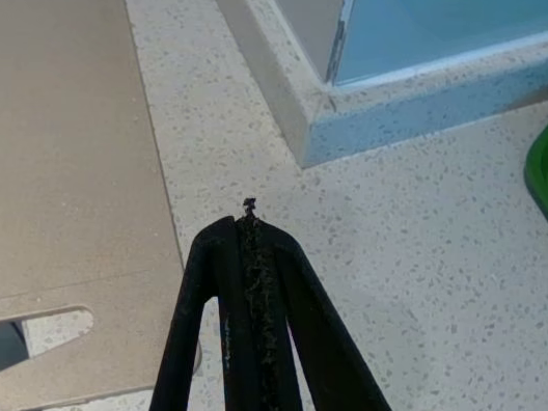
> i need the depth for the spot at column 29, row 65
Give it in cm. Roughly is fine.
41
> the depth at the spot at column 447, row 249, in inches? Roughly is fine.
15
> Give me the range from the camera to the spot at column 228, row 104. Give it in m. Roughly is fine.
0.41
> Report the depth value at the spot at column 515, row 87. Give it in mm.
408
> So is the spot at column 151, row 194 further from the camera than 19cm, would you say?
Yes
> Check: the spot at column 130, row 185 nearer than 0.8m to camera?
Yes
